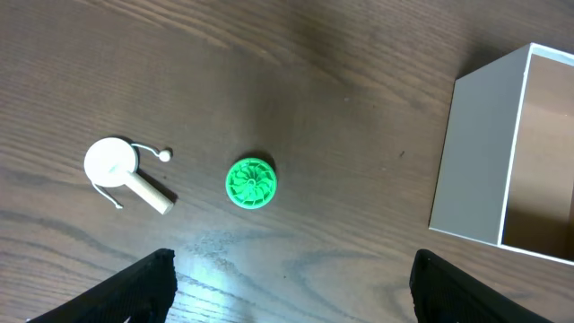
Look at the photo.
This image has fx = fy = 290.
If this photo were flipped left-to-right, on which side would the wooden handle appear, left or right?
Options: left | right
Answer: right
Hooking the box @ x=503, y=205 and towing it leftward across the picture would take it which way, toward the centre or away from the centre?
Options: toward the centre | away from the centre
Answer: toward the centre
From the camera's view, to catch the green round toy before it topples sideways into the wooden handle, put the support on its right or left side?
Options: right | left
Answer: left
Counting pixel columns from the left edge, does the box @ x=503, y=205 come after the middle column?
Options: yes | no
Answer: yes
